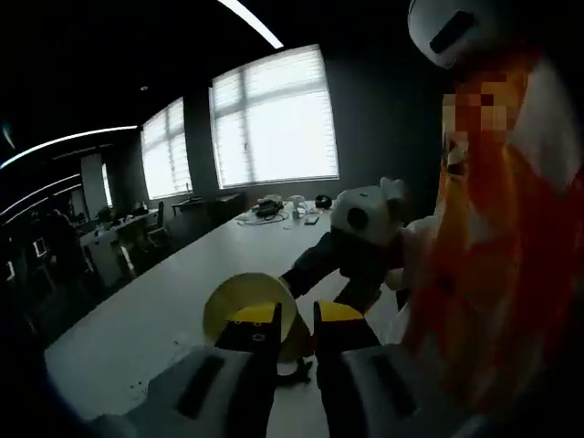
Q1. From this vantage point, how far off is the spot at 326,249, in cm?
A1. 20 centimeters.

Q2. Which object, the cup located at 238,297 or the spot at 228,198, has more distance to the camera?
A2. The spot at 228,198.

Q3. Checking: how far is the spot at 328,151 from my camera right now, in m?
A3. 2.14 meters.

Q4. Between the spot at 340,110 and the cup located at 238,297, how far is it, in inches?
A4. 86 inches.

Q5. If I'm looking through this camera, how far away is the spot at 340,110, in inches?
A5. 73 inches.

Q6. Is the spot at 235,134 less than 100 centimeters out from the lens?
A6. No.

